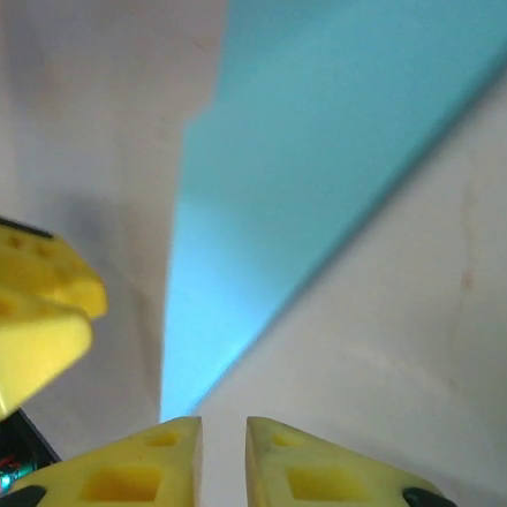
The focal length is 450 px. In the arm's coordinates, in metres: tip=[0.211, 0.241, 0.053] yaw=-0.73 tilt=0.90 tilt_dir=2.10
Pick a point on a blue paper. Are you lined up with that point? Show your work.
Blue paper: at (320, 118)
Going straight down, the gripper lands at: (346, 380)
Offset right in the image ~ -0.011 m
Offset up in the image ~ 0.066 m
Image right, in the arm's axes = (cos(yaw), sin(yaw)) = (cos(-0.73), sin(-0.73)) = (0.745, -0.667)
Image up, in the arm's axes = (-sin(yaw), cos(yaw)) = (0.667, 0.745)
Move = offset right * image right + offset up * image up = -0.011 * (0.745, -0.667) + 0.066 * (0.667, 0.745) = (0.036, 0.057) m
Goal = tip + move = (0.211, 0.241) + (0.036, 0.057) = (0.247, 0.298) m
Distance to move = sqrt(0.036**2 + 0.057**2) = 0.067 m
Lined up (within 0.02 m)? 0.067 >= 0.02, so no
